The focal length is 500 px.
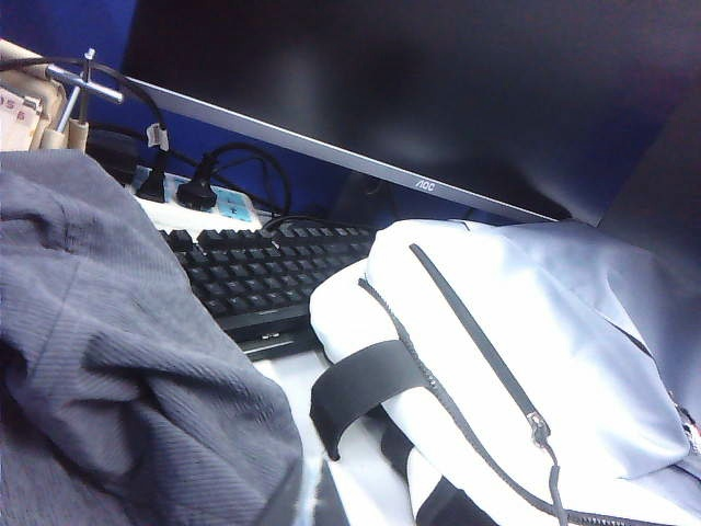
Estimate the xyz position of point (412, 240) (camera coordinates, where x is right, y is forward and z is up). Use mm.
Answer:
(49, 460, 22)

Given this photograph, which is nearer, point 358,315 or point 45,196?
point 45,196

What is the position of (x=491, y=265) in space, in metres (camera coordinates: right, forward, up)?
(0.131, 0.496, -0.001)

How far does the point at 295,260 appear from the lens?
1.578ft

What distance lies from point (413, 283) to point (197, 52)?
25.0cm

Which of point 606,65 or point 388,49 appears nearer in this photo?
point 388,49

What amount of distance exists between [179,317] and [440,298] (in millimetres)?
243

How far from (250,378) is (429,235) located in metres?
0.311

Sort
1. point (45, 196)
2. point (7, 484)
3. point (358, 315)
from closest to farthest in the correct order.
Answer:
point (7, 484) < point (45, 196) < point (358, 315)

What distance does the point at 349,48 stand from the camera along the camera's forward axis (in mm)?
434

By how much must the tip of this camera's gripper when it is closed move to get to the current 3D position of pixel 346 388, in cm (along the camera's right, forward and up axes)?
(0.1, 22.5, -4.2)

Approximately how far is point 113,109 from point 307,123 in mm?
190

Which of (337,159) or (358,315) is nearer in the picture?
(358,315)

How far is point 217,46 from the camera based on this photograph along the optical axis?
394 millimetres

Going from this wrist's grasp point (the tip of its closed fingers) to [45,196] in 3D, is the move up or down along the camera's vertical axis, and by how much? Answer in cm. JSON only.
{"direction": "up", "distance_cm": 6.6}

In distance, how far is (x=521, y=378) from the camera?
0.387 metres

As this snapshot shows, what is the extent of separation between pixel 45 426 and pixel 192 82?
1.049ft

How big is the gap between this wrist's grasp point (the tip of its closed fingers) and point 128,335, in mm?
95

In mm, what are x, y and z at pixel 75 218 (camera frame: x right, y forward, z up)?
(-119, 209, 19)

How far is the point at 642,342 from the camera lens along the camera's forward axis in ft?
1.477

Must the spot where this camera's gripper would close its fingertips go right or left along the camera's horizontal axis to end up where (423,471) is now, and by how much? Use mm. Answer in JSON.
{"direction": "right", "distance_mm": 49}

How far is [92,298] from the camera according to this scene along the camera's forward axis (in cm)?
17.2

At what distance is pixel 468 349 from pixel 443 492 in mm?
113

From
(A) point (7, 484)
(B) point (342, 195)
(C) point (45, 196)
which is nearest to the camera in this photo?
(A) point (7, 484)

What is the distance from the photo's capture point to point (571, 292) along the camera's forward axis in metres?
0.482

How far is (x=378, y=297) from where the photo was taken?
38.8 cm

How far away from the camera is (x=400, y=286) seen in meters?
0.402
